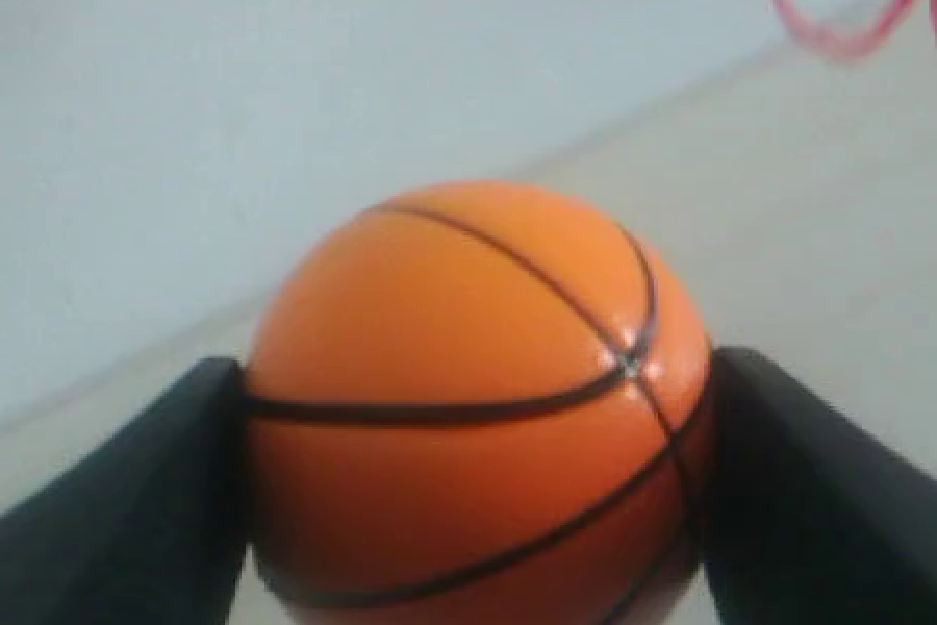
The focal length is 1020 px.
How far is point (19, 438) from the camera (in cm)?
31.7
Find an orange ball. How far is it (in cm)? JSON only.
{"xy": [482, 428], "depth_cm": 9.3}
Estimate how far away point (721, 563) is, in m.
0.11
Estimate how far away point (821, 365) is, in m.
0.30
